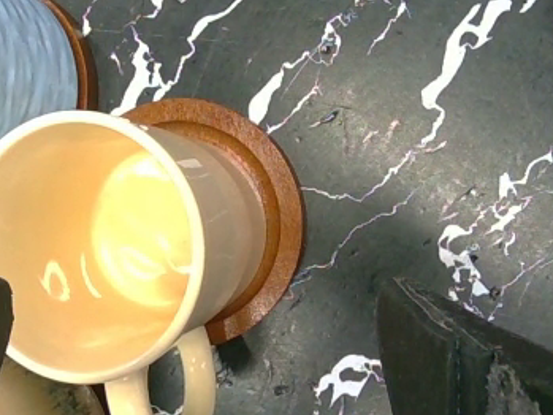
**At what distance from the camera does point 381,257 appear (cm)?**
26.7 cm or so.

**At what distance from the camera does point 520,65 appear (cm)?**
25.7 cm or so.

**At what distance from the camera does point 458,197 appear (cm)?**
26.1 cm or so.

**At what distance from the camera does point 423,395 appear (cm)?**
11.8 cm or so.

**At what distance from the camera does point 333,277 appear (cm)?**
27.1 cm or so.

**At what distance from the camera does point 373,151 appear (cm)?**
26.7 cm or so.

